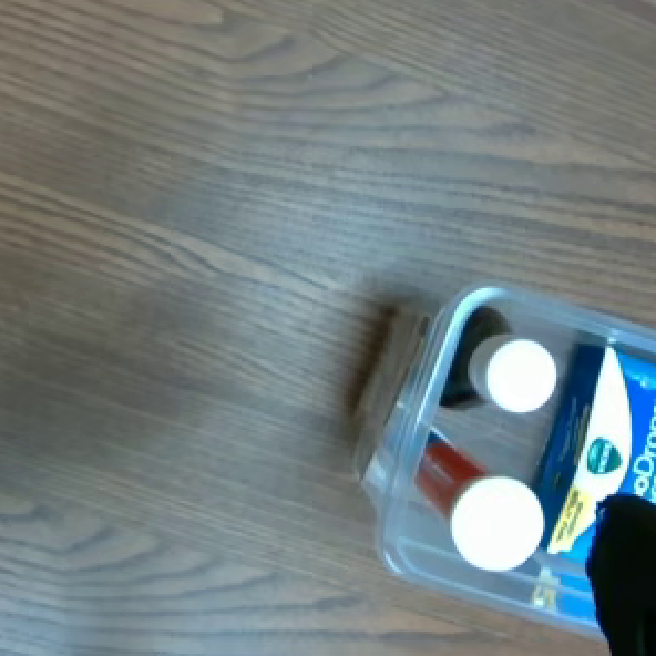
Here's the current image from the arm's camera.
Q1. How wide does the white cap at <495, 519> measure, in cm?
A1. 3.5 centimetres.

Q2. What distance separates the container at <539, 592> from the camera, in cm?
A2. 32.4 centimetres.

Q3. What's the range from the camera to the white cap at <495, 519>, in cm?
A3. 26.1 centimetres.

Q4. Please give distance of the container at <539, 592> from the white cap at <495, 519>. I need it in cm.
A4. 9.4 centimetres.

